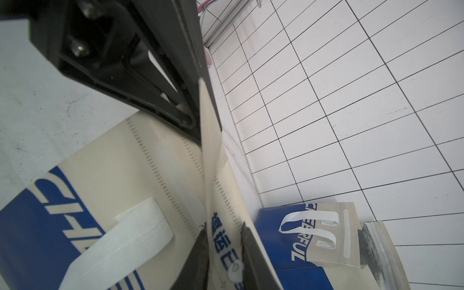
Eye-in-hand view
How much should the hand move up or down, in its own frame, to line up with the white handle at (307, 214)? 243 mm down
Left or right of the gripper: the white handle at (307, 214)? right
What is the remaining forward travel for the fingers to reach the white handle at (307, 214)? ~233 mm
